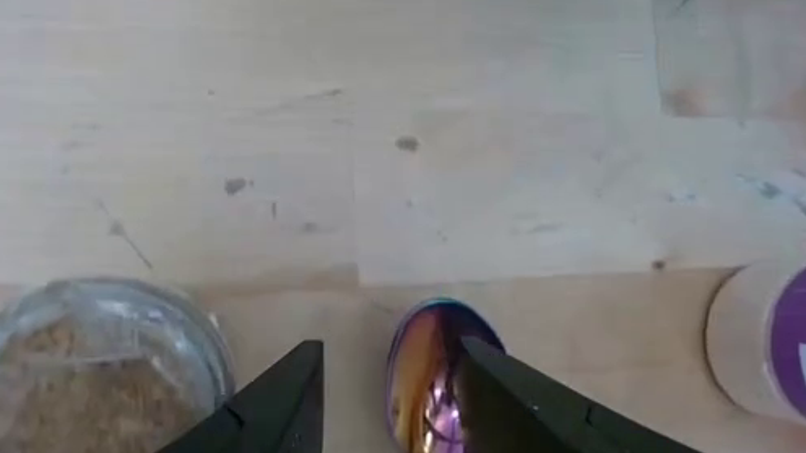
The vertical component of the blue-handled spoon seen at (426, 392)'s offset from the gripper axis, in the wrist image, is 1 cm down.
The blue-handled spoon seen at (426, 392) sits 12 cm from the camera.
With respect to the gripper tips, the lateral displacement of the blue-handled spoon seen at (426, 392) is 1 cm to the right.
